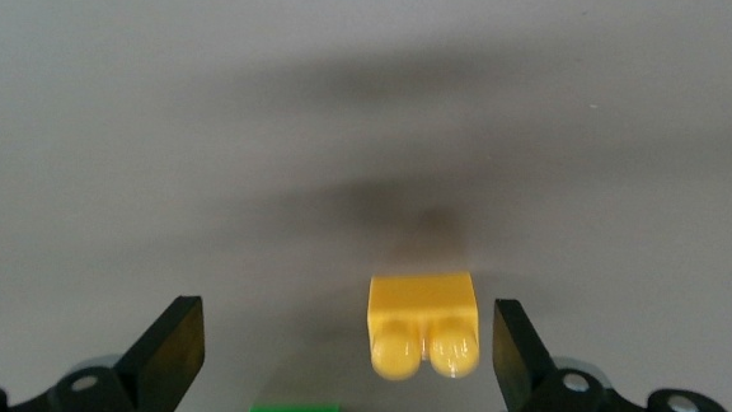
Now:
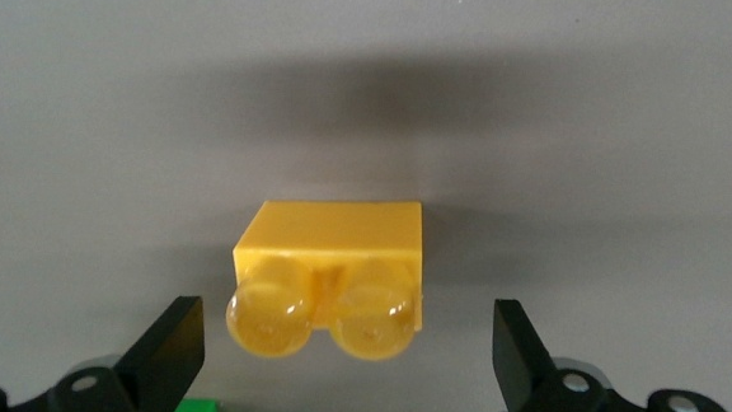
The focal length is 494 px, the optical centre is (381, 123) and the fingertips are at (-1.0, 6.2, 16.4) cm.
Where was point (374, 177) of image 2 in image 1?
[439, 258]
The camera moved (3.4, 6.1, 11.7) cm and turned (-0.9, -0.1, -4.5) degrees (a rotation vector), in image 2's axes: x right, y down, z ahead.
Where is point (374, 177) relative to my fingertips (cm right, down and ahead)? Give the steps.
Same point in image 1: (439, 258)
Lens distortion: small
With the camera's turn undone = (439, 258) rotated by (0.9, 0.1, 4.5) degrees = (429, 254)
Shift in y = 254 - 177 = 77 px
Pixels from centre = 254 - 123 = 131 px
Depth = (focal length * move down - pixels from centre * move ahead) / shift = (494 * 6.1 - 131 * 11.7) / 77 = (3013.4 - 1532.7) / 77 = 1480.7 / 77 = 19.2 cm
Right of the camera = (x - centre x) * depth / focal length = (374 - 381) * 19.2 / 494 = -0.3 cm
Down from the camera = (y - centre y) * depth / focal length = (177 - 123) * 19.2 / 494 = 2.1 cm
Offset = (right, down, depth) - fingertips = (-0.3, 2.1, 19.2) - (-1.0, 6.2, 16.4) = (0.7, -4.1, 2.8) cm
If I closed now, would that point be between the fingertips? no
